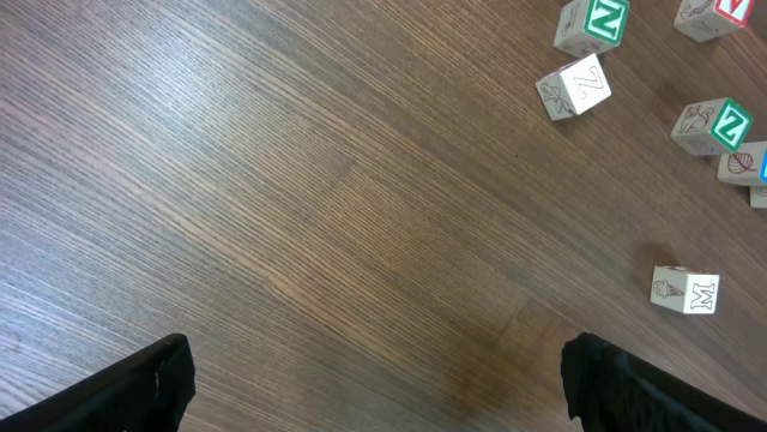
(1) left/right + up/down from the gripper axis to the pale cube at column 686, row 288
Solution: right: 22.3 centimetres, down: 10.0 centimetres
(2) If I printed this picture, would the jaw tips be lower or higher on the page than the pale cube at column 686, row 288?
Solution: lower
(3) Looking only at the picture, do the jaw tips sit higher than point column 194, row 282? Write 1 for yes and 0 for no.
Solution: 0
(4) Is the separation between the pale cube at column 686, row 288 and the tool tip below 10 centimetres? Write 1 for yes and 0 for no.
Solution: 0
